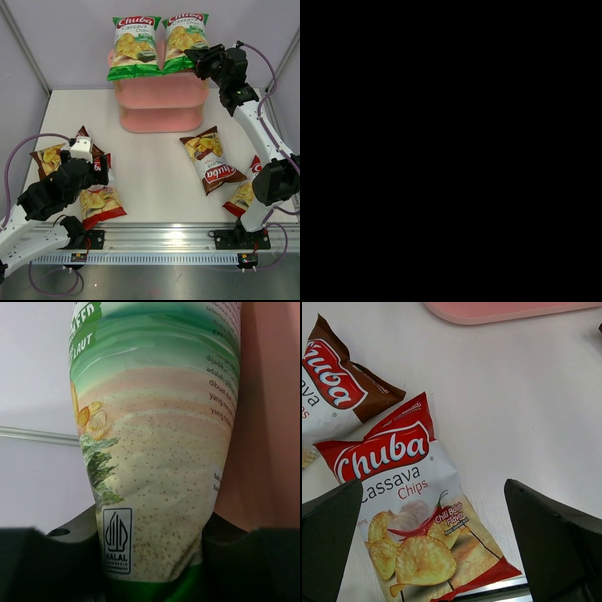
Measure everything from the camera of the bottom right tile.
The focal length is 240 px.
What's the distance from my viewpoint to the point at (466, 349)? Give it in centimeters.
42.1 cm
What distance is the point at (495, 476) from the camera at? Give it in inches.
14.8 in
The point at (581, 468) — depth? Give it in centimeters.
38.9 cm
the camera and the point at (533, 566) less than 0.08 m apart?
No
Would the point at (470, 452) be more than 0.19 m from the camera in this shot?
Yes
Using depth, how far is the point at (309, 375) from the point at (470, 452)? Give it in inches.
9.6 in
